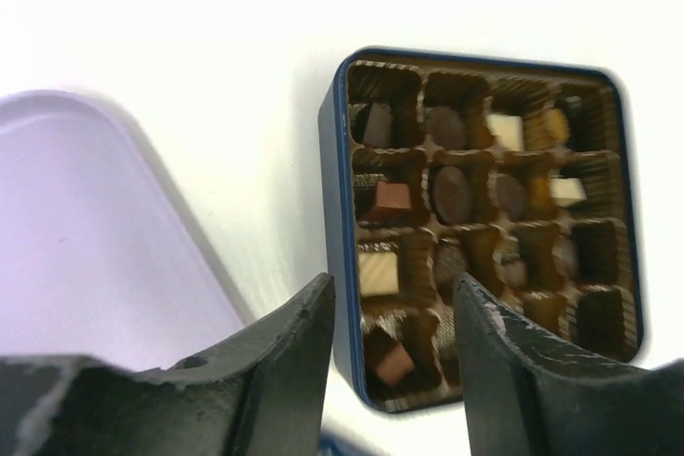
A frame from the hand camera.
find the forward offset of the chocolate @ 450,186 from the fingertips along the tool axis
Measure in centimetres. 9.5
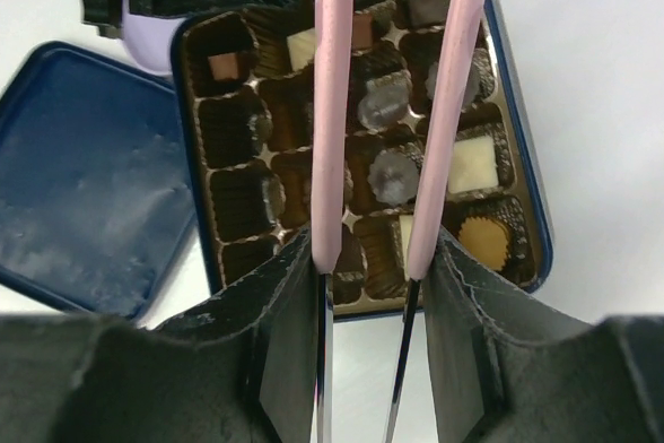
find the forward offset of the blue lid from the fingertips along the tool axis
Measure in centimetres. 13.1
